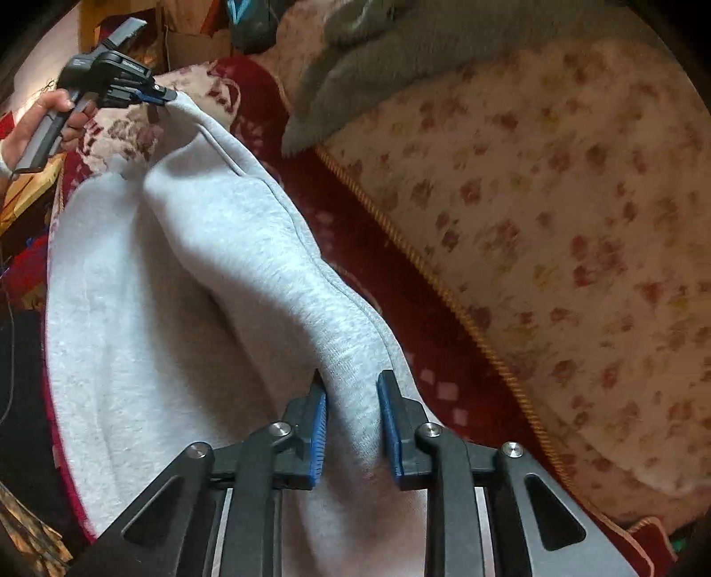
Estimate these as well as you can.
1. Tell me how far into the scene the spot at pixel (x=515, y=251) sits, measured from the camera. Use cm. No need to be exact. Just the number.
25
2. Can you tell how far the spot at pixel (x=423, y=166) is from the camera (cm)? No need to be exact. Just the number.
30
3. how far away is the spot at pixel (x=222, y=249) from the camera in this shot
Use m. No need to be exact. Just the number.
0.14
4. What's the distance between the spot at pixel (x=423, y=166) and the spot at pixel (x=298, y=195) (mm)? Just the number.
188
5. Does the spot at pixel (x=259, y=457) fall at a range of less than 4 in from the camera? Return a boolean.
true
